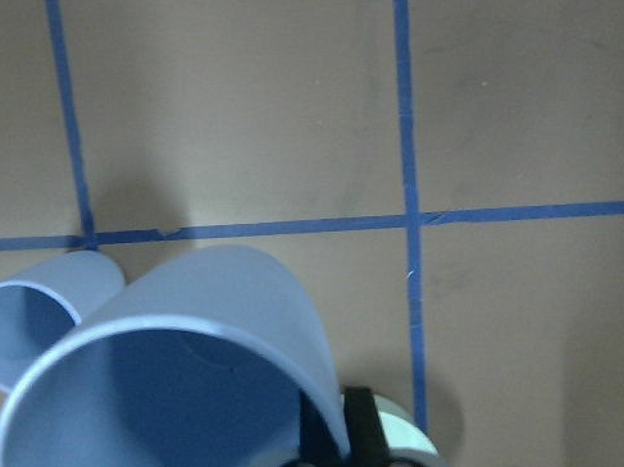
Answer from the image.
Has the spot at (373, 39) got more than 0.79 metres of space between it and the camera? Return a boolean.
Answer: false
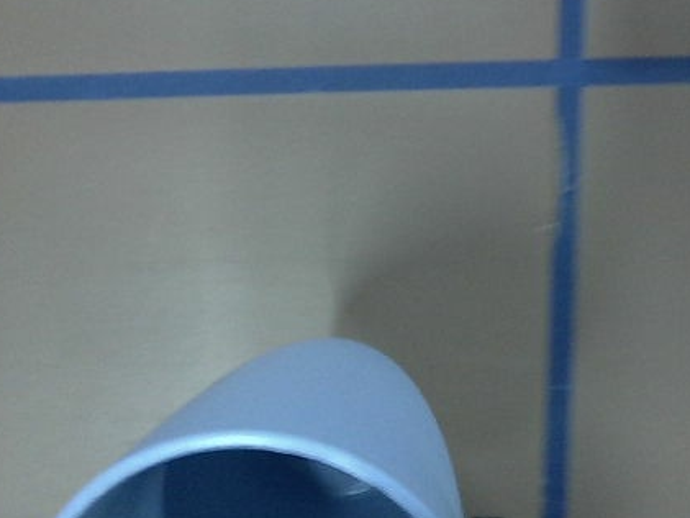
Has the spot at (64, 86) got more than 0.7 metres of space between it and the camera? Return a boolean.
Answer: false
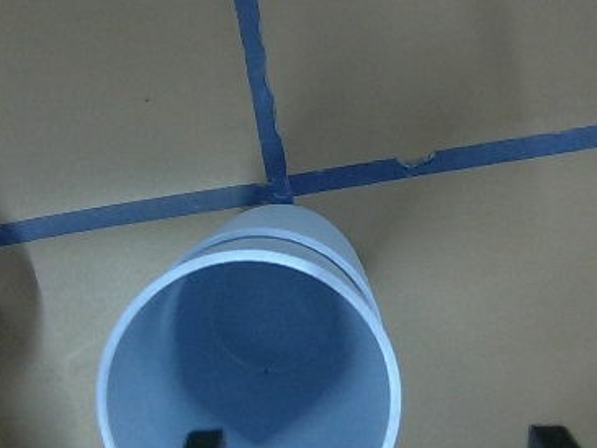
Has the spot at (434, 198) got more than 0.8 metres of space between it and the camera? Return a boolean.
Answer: false
